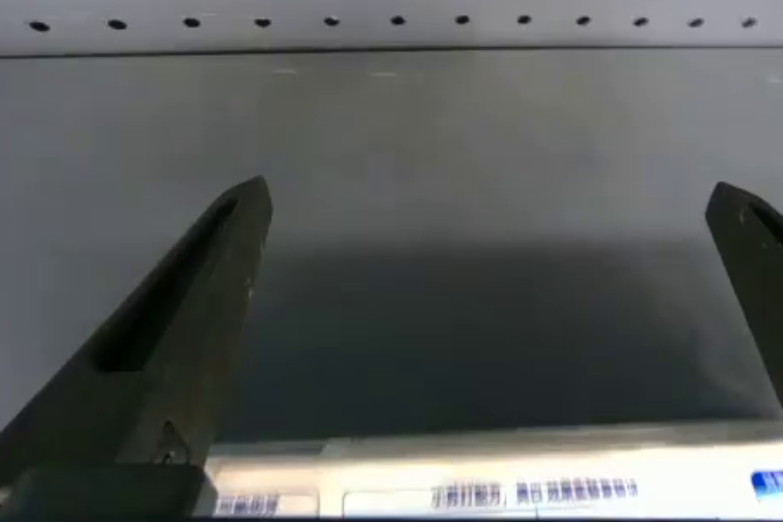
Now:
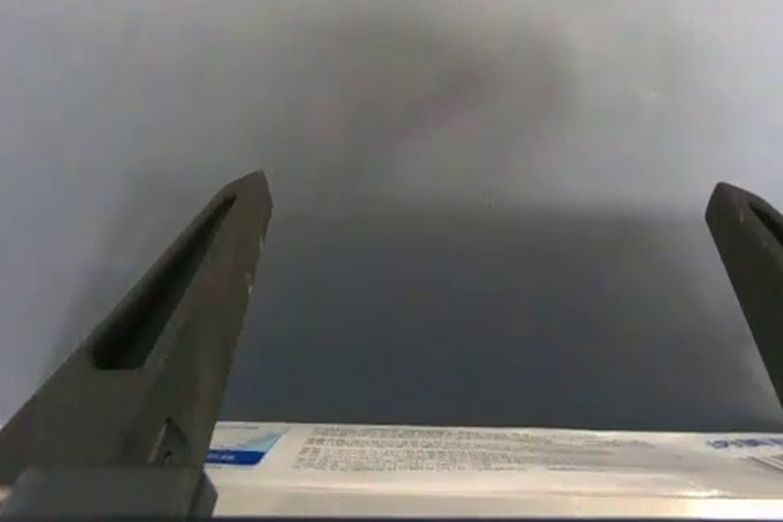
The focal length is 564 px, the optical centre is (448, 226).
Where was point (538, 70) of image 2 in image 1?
[514, 133]
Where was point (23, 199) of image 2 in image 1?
[91, 271]
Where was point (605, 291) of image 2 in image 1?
[586, 312]
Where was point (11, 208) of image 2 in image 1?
[81, 279]
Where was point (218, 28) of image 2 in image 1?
[245, 117]
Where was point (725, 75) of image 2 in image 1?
[668, 126]
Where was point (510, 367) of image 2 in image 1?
[512, 382]
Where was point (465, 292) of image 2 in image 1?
[469, 322]
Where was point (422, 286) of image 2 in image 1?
[432, 319]
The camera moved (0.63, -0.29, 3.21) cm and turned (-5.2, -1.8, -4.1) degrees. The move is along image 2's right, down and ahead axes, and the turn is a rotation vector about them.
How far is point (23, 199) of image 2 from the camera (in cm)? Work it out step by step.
Same point in image 1: (91, 271)
Lens distortion: small
Without the rotation = (91, 271) rotated by (5.2, 1.8, 4.1) degrees = (115, 195)
Disparity in x = 115 − 23 = 92 px
Pixels from centre = 115 − 448 = -333 px
Depth = (focal length × move right − pixels from centre × move ahead) / disparity = (564 × 0.63 − (-333) × 3.21) / 92 = (355.32 − (-1068.93)) / 92 = 1424.25 / 92 = 15.5 cm
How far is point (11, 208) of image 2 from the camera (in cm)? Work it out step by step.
Same point in image 1: (81, 279)
Lens distortion: small
Without the rotation = (81, 279) rotated by (5.2, 1.8, 4.1) degrees = (106, 202)
Disparity in x = 106 − 11 = 95 px
Pixels from centre = 106 − 448 = -342 px
Depth = (focal length × move right − pixels from centre × move ahead) / disparity = (564 × 0.63 − (-342) × 3.21) / 95 = (355.32 − (-1097.82)) / 95 = 1453.14 / 95 = 15.3 cm
